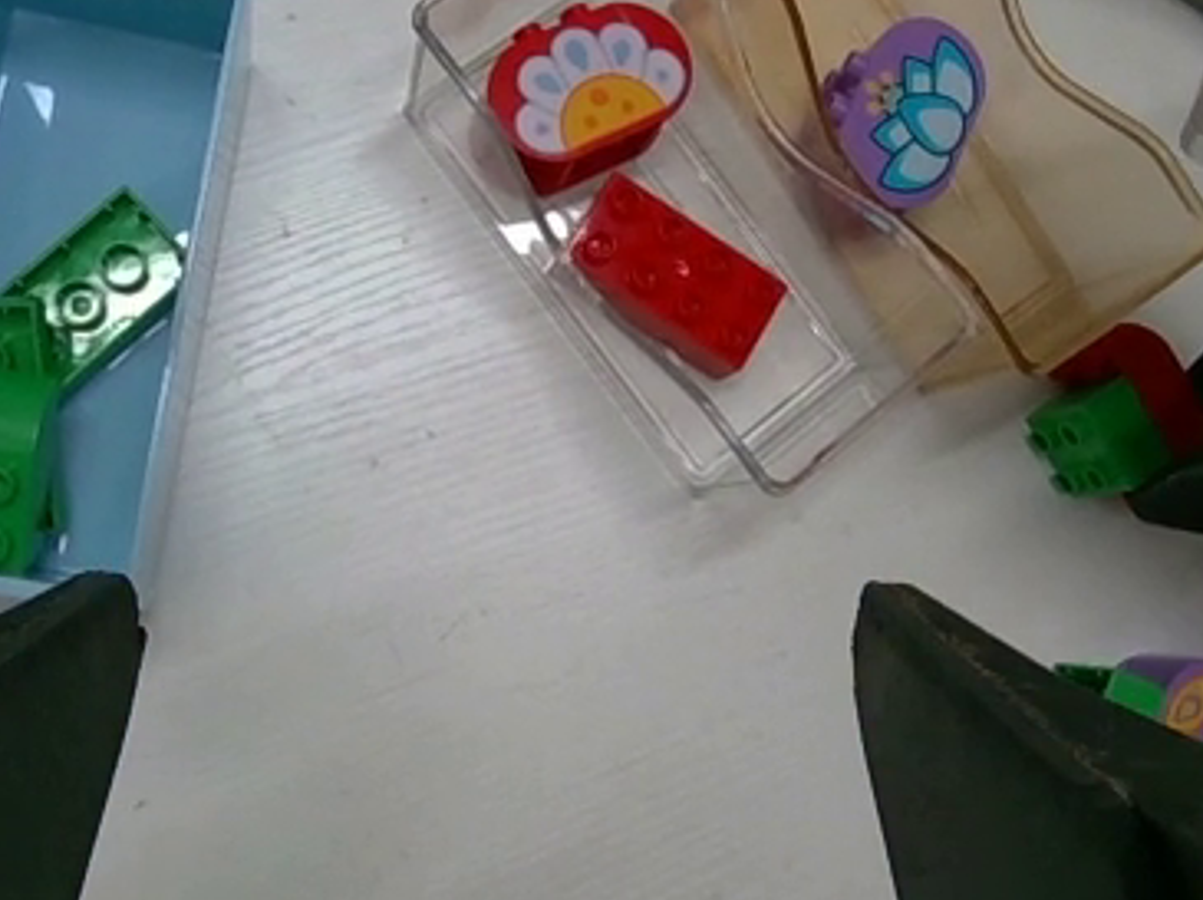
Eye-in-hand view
Query: Suppose the red lego near 687,288 and the green brick near 1099,443 swapped positions. From the camera's view, which side of the red lego near 687,288 would the green brick near 1099,443 sit on, right or left?
[A] right
[B] left
Result: B
Query: Sweeping across the picture rightward, which of the red lego near 687,288 or the green brick near 1099,443 gets touched last?
[A] the green brick
[B] the red lego
Result: A
